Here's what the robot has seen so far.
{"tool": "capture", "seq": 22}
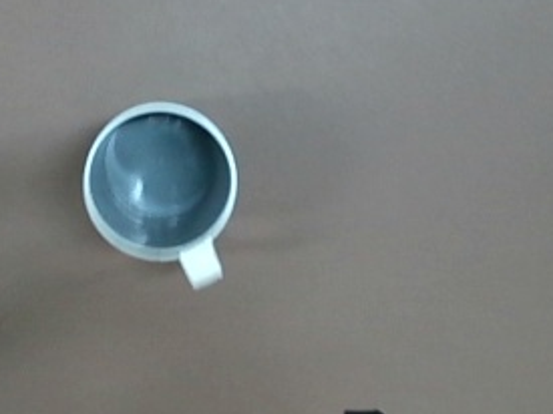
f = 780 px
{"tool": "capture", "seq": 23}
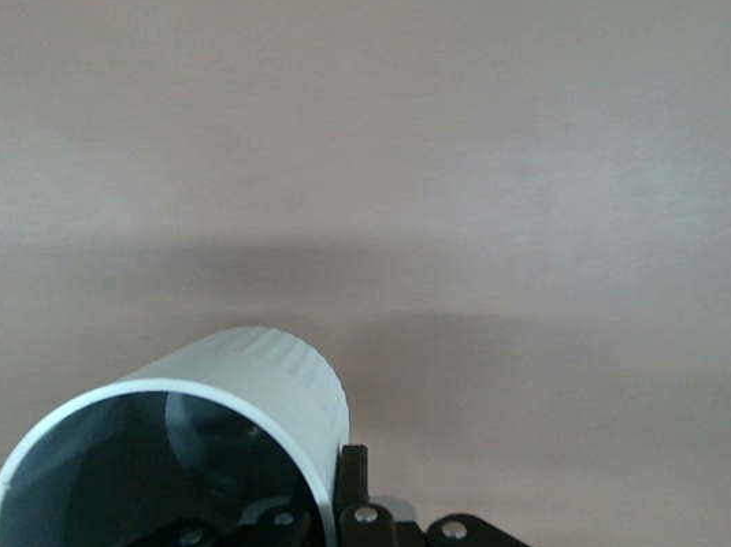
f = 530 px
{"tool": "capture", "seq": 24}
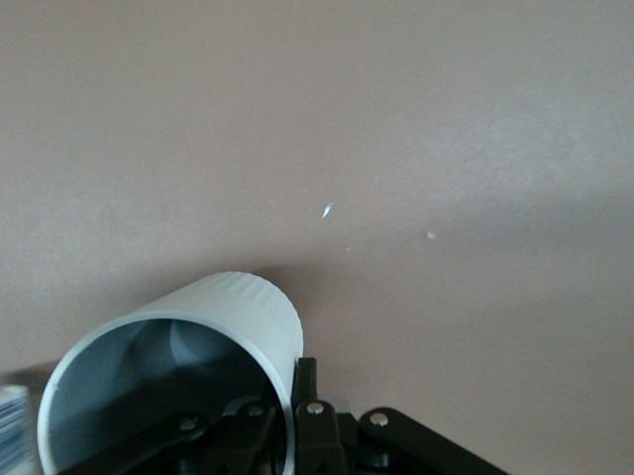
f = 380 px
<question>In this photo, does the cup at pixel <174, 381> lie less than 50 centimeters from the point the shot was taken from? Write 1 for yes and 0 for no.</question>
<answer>1</answer>
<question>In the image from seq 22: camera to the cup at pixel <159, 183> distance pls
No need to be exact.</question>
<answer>Roughly 50 centimeters.</answer>
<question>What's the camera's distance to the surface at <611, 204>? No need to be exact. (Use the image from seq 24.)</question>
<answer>Approximately 21 centimeters.</answer>
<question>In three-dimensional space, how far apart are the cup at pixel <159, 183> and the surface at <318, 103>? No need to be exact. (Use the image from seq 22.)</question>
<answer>About 11 centimeters apart.</answer>
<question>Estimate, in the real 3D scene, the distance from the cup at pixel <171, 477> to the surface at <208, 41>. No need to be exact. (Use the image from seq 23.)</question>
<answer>~21 centimeters</answer>
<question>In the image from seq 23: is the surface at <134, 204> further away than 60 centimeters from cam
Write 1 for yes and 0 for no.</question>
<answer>0</answer>
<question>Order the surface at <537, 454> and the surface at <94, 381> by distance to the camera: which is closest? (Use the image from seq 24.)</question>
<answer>The surface at <94, 381>.</answer>
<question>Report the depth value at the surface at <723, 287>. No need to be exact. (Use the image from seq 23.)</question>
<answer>Estimated at 26 centimeters.</answer>
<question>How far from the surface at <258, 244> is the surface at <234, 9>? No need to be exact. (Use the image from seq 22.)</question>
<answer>~15 centimeters</answer>
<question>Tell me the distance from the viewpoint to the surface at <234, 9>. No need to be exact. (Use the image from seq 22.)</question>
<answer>Estimated at 49 centimeters.</answer>
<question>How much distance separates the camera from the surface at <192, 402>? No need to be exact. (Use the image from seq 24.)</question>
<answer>Depth: 19 centimeters.</answer>
